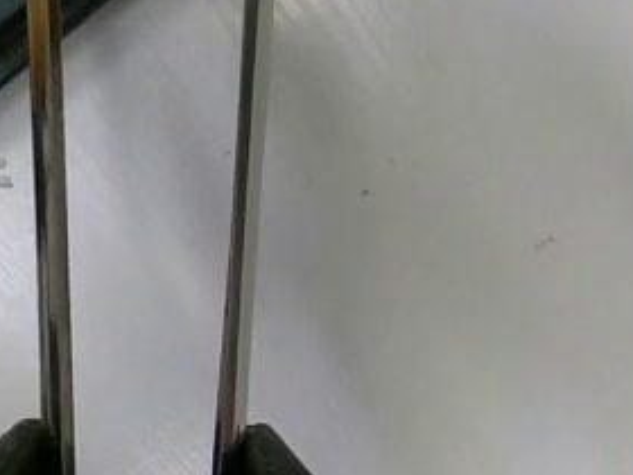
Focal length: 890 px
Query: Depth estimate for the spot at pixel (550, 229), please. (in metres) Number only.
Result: 0.239
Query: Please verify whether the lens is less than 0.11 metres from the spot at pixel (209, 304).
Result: nope
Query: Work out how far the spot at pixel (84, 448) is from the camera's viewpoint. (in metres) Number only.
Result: 0.244
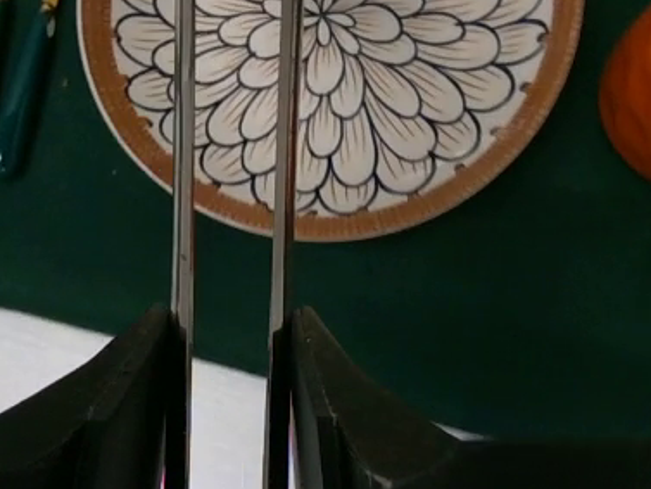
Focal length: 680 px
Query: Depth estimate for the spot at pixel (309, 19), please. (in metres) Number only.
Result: 0.302
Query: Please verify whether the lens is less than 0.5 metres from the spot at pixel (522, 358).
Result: yep
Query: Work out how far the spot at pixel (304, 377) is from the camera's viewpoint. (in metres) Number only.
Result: 0.105
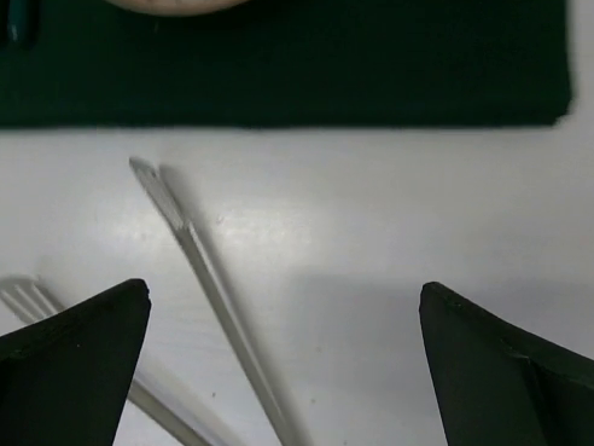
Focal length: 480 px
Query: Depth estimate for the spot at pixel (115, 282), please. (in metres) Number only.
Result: 0.322
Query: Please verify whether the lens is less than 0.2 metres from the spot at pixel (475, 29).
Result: nope
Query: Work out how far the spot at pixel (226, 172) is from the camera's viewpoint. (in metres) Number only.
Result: 0.315
